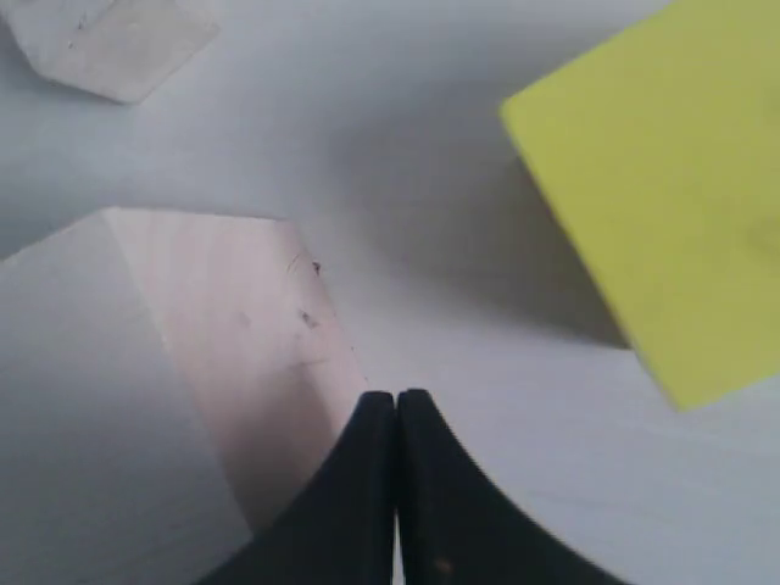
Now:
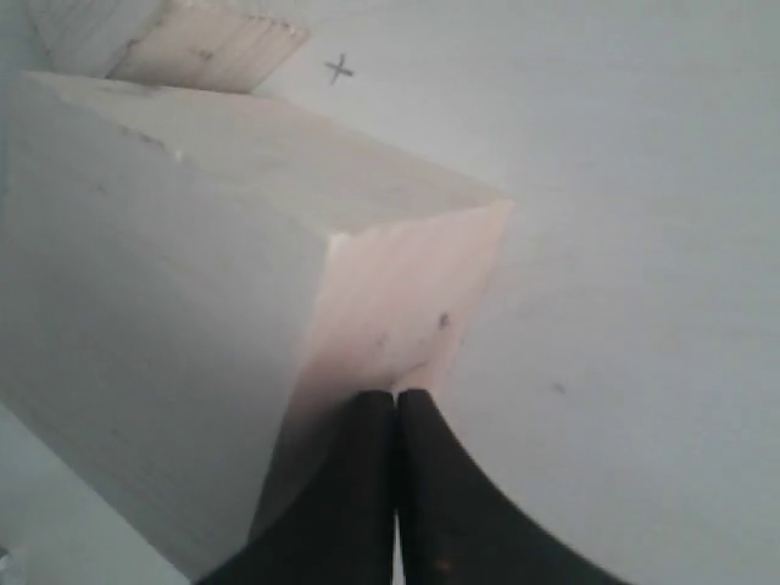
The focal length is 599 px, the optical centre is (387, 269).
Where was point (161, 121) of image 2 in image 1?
out of view
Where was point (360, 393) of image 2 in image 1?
moved
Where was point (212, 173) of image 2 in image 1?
out of view
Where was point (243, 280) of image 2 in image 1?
out of view
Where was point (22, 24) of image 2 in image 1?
out of view
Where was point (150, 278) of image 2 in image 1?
out of view
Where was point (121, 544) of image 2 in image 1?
out of view
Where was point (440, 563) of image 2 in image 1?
on the gripper
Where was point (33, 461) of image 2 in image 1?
out of view
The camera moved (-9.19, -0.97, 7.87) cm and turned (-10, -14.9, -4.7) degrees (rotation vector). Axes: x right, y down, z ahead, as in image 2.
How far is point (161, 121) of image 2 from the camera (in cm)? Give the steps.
Same point in image 1: out of view, so can't triangulate
Depth ≈ 12.2 cm
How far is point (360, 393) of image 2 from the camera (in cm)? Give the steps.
Same point in image 1: it moved, so can't triangulate
Depth ≈ 12.1 cm
